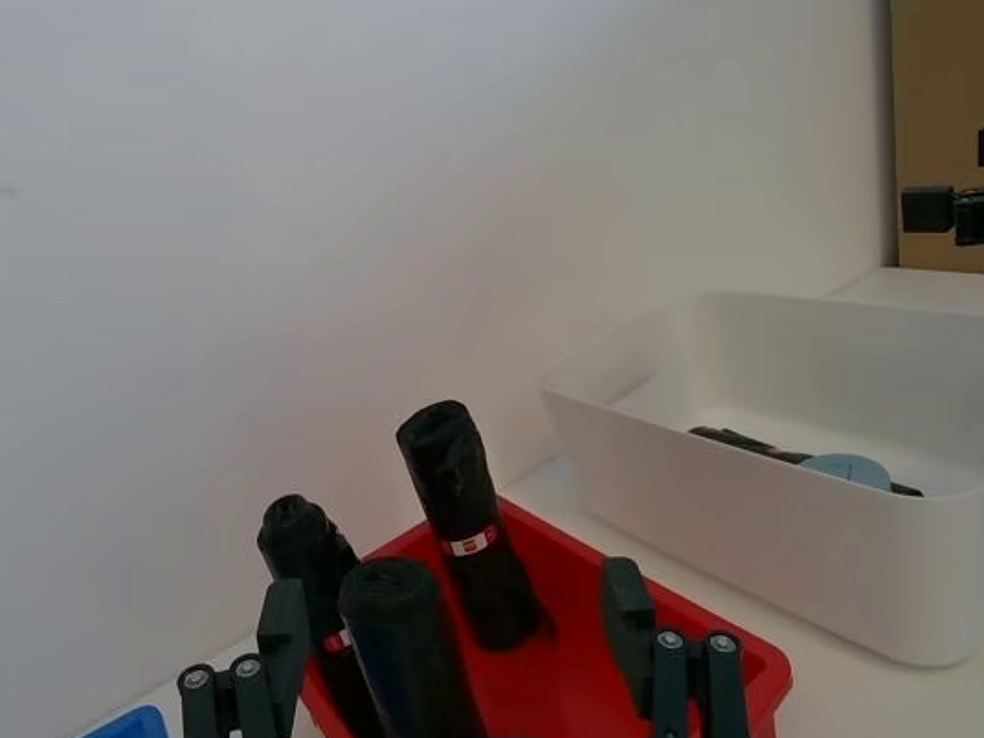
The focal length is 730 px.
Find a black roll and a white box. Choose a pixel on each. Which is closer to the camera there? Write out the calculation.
Black roll: pixel (439, 439), depth ≈ 39.3 cm
White box: pixel (891, 384), depth ≈ 50.1 cm
Comparison: 39.3 < 50.1
Answer: black roll
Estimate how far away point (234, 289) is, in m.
0.492
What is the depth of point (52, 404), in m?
0.450
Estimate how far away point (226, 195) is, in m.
0.479
